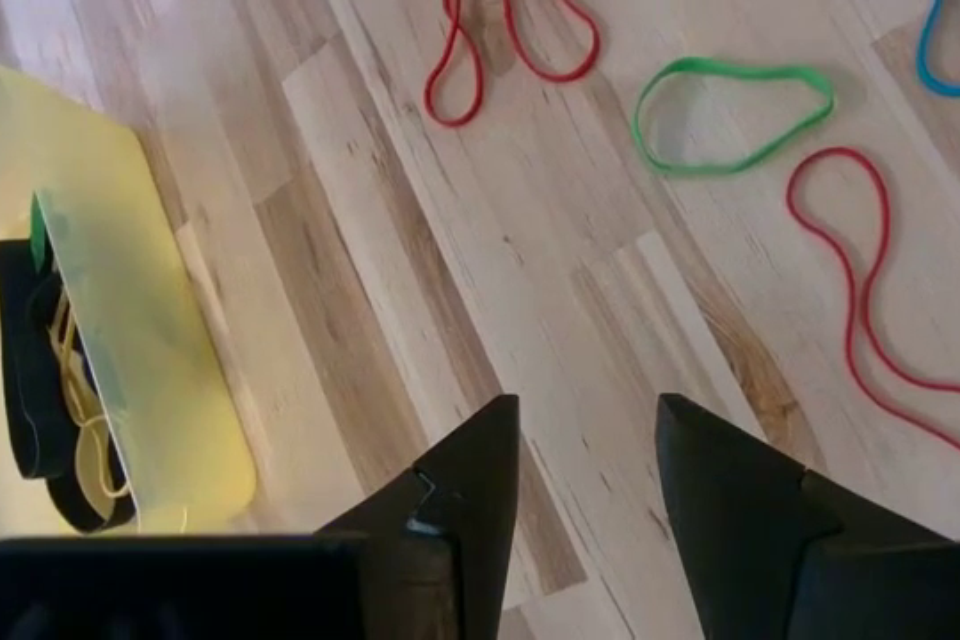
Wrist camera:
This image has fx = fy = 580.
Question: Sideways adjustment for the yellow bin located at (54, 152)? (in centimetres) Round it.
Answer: 25 cm to the left.

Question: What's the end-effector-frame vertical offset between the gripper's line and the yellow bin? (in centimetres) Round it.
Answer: 4 cm up.

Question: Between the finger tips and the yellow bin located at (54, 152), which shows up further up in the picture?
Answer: The yellow bin located at (54, 152).

